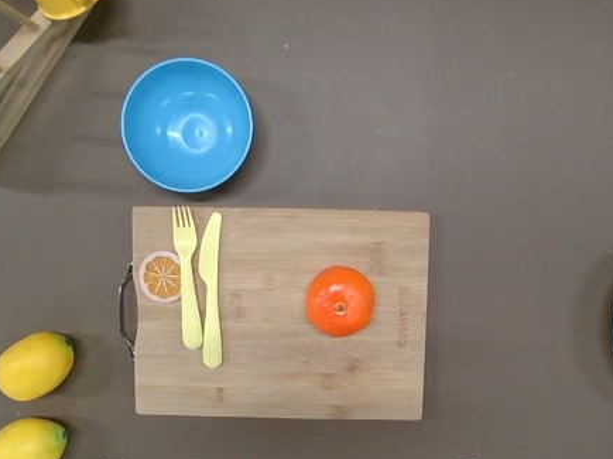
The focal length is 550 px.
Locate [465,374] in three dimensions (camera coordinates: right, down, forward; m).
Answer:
(0.184, 0.168, 0.615)

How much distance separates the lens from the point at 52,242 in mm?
630

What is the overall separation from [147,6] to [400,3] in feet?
0.91

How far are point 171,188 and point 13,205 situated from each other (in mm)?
203

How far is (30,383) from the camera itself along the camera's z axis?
1.913 feet

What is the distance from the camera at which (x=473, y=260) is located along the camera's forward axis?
0.61 metres

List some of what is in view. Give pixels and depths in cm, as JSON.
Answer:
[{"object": "cutting board", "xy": [280, 315], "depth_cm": 60.7}]

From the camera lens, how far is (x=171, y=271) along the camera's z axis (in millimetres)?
608

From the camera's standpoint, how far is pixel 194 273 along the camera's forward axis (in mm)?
608

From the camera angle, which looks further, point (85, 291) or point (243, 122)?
point (85, 291)

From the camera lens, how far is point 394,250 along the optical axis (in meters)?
0.60

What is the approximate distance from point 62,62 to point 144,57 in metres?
0.09

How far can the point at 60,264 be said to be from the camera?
63.1 centimetres

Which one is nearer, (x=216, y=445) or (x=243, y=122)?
(x=243, y=122)

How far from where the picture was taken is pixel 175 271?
1.995ft

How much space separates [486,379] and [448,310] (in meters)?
0.09

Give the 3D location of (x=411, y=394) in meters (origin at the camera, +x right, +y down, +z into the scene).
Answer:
(0.119, 0.187, 0.602)
